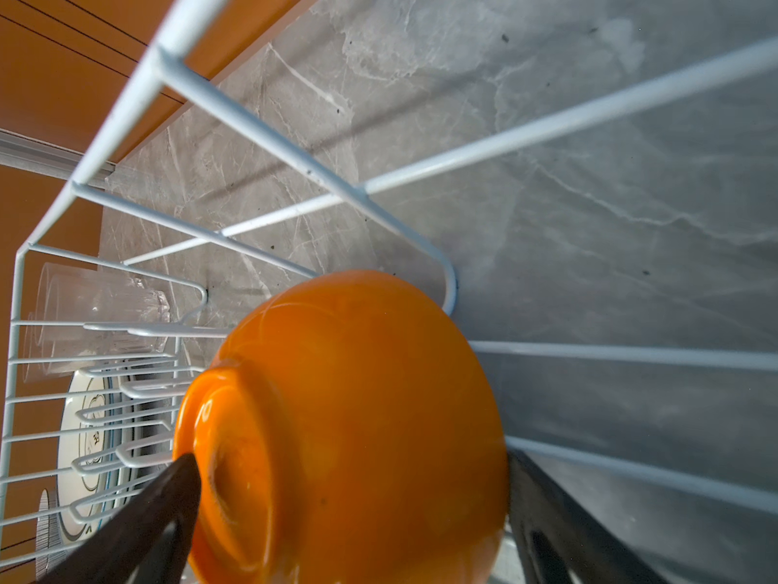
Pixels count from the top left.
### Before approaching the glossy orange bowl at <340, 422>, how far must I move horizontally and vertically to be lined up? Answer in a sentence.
Lining the jaws up with the glossy orange bowl at <340, 422> requires a translation of 0.1cm to the left and 2.7cm up.

